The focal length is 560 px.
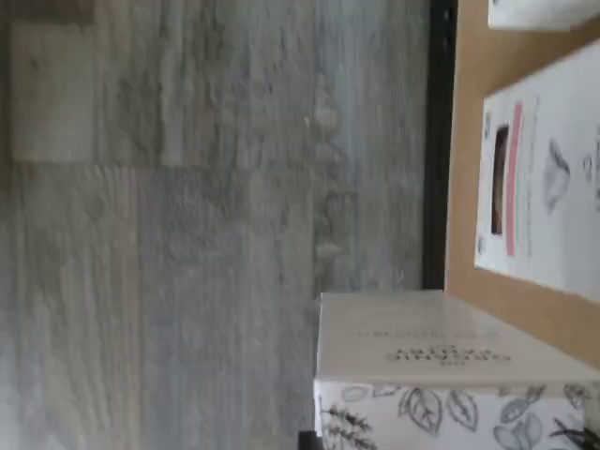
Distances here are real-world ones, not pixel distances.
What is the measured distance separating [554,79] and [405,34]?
0.193m

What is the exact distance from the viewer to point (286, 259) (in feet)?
1.558

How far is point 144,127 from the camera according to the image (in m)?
0.456

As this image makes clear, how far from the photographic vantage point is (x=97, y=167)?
1.491 feet

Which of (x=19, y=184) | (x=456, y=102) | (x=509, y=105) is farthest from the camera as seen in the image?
(x=19, y=184)

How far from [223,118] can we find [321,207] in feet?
0.355

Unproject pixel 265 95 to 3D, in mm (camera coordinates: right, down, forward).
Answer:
(-35, -115, 464)

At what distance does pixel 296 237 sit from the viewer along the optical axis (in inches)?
18.69

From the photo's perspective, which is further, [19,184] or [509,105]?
[19,184]

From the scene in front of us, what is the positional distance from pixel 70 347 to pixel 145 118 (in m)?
0.195

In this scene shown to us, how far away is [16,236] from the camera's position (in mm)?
452

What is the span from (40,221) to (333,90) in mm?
258

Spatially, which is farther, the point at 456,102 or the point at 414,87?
the point at 414,87

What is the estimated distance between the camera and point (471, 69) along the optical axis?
41.0 centimetres

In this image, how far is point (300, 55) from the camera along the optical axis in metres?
0.465

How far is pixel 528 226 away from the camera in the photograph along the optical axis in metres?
0.333

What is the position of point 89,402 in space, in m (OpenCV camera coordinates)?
(-0.179, 0.137, 0.467)

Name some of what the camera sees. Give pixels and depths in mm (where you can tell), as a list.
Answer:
- box (442, 366)
- grey floor (187, 234): 465 mm
